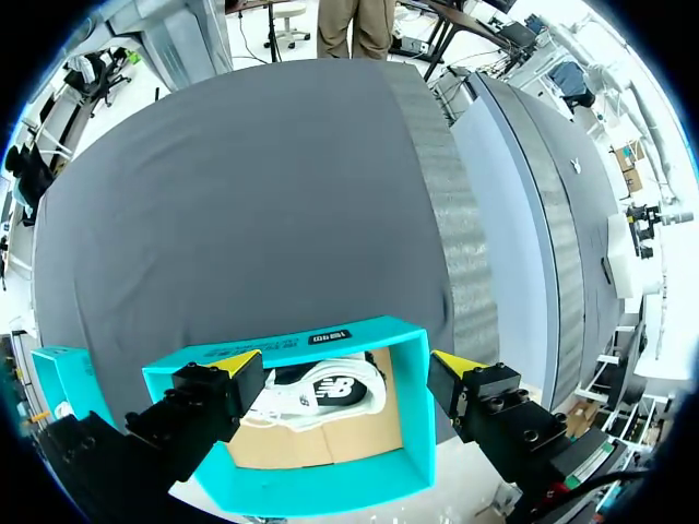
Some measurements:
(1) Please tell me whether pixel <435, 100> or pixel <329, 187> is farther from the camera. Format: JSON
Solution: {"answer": "pixel <435, 100>"}
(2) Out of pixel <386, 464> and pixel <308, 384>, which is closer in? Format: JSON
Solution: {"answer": "pixel <308, 384>"}
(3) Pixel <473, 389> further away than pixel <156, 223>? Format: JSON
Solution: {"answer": false}
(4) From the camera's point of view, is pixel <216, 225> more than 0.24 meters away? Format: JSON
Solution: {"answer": true}
